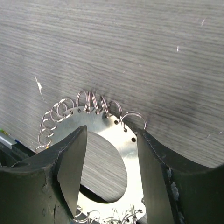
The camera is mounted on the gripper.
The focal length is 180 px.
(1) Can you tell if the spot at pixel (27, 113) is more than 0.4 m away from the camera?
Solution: no
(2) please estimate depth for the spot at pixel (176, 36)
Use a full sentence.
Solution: Seen from the camera, the spot at pixel (176, 36) lies at a depth of 0.134 m.
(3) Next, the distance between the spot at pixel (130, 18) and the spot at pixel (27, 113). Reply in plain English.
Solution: Straight-line distance, the spot at pixel (130, 18) to the spot at pixel (27, 113): 0.184 m.
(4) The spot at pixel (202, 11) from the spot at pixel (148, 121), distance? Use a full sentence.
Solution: Taking depth into account, the spot at pixel (202, 11) and the spot at pixel (148, 121) are 0.090 m apart.
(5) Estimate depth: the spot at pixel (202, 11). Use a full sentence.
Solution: Seen from the camera, the spot at pixel (202, 11) lies at a depth of 0.122 m.
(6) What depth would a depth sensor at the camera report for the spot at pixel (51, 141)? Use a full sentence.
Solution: The spot at pixel (51, 141) has a depth from the camera of 0.236 m.
